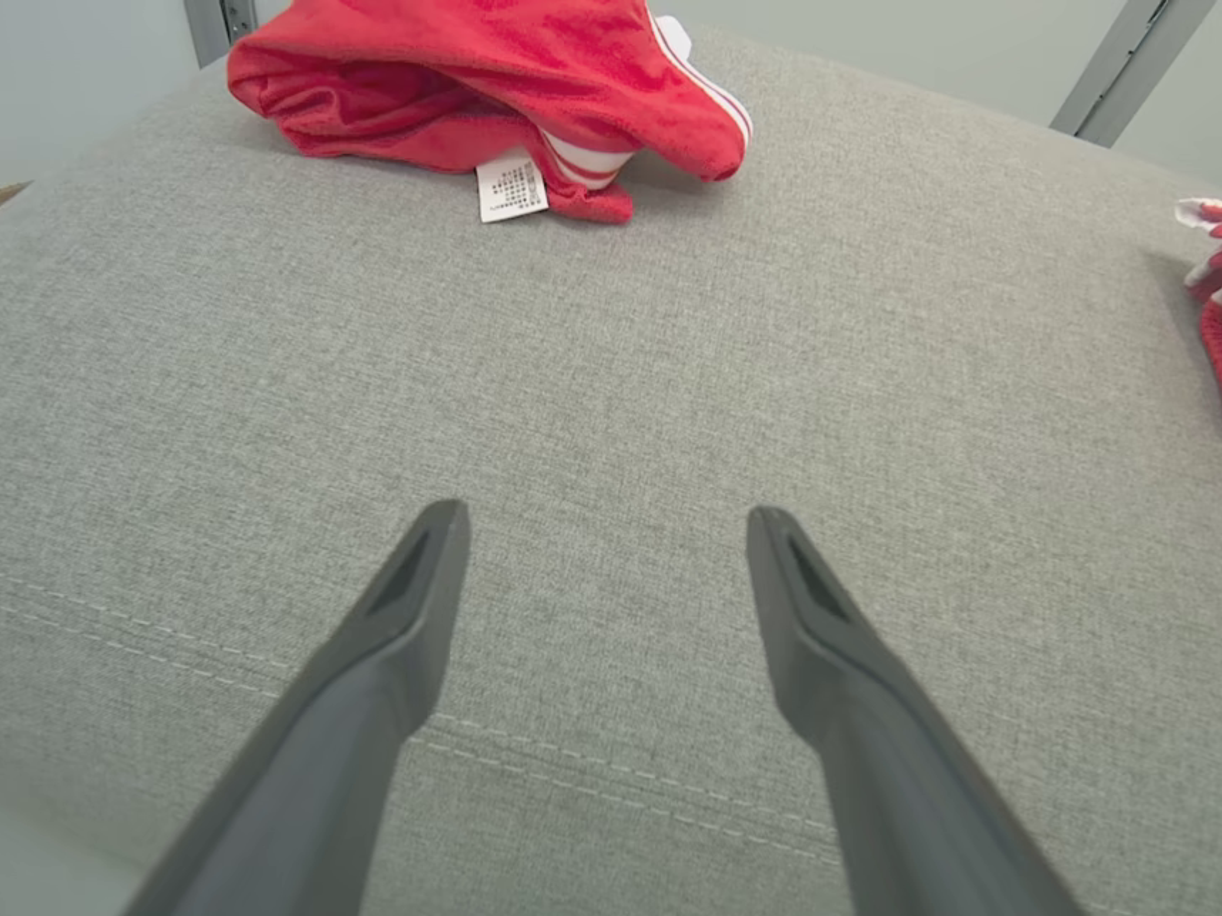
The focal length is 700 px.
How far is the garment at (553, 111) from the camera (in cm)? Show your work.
Physical size ≈ 19.2 cm
Endpoints: (255, 111), (747, 111)
Size in the image = 747 − 255 = 492 px
Distance from the camera = focal length × physical size ÷ size in the image = 700 × 19.2 ÷ 492 = 27.3 cm
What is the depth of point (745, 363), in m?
0.24
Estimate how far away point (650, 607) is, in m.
0.20
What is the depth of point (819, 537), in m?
0.21
